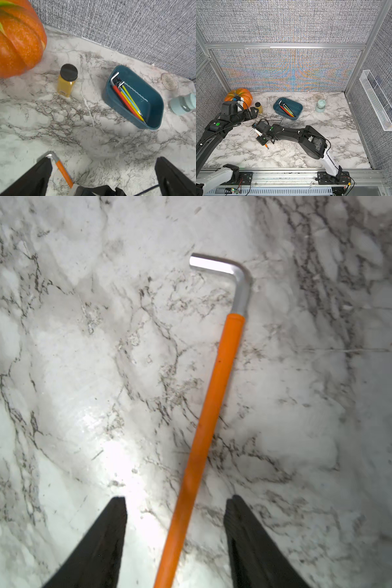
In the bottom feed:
**Question:** how far left or right do the fingers have to go to be in line with the orange-sleeved hex key at pixel (210, 406)
(in meters) Digits only. Positive means left.
**Answer:** -0.018

**Question:** Robot self-check: advance 0.029 metres in gripper direction; still short of the orange-sleeved hex key at pixel (210, 406)? (Y/N)
**Answer:** Y.

**Question:** My camera shows the orange-sleeved hex key at pixel (210, 406); should I move up or down in this frame to point straight at it?
**Answer:** up

